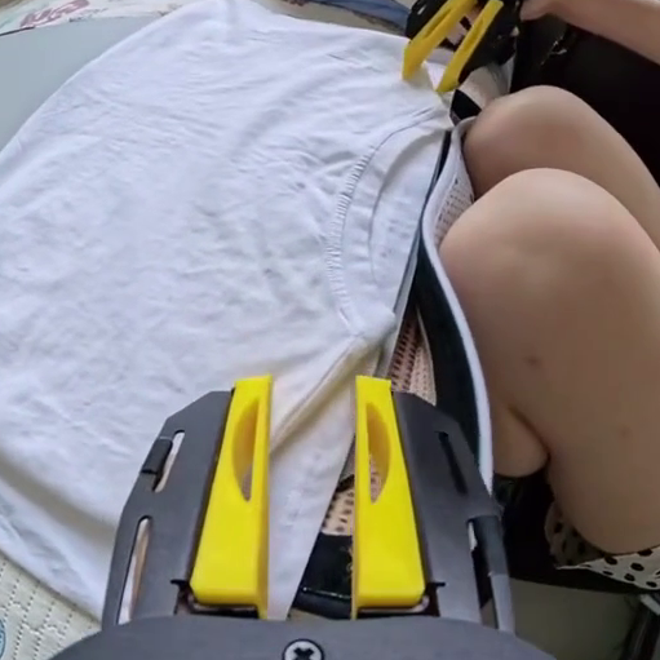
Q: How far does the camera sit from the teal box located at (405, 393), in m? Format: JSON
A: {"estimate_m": null}
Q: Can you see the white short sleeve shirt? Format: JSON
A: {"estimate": true}
